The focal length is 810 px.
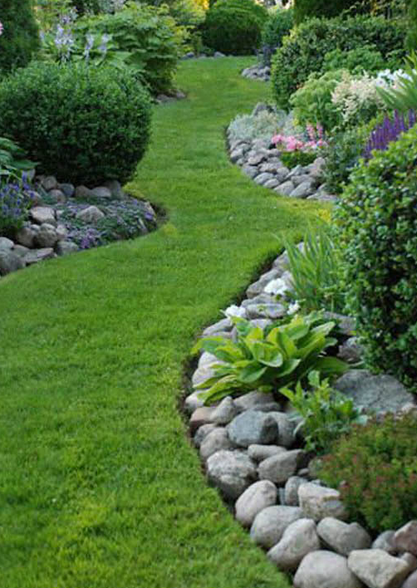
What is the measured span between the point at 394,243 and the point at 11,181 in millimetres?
3804

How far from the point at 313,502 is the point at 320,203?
13.0ft

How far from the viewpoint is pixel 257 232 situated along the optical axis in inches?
226

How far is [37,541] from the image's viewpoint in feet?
8.76

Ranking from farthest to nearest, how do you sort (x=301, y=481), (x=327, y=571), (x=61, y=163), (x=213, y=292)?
(x=61, y=163) > (x=213, y=292) > (x=301, y=481) > (x=327, y=571)

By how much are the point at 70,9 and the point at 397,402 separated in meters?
9.62

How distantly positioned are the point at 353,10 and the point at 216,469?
338 inches

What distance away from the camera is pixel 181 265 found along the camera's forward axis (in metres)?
5.24

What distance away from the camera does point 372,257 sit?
3113mm

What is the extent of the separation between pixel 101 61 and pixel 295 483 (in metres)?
7.44

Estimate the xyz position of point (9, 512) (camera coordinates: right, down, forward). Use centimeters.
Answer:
(-69, 76, 284)

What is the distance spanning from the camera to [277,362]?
129 inches

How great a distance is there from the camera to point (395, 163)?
3152 mm

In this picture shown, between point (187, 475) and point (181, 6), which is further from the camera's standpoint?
point (181, 6)

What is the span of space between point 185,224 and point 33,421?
9.44 ft

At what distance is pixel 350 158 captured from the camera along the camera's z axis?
6.17m

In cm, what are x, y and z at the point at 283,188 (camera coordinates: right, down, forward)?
(63, -89, 684)

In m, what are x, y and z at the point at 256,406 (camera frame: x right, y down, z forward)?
(0.19, 0.46, 3.33)

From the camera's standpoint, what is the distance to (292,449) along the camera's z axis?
3104 millimetres

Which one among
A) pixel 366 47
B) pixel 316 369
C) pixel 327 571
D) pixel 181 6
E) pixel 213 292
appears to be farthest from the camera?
pixel 181 6

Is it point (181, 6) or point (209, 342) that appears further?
point (181, 6)

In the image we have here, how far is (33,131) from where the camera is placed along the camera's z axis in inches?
253

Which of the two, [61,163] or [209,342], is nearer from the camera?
[209,342]
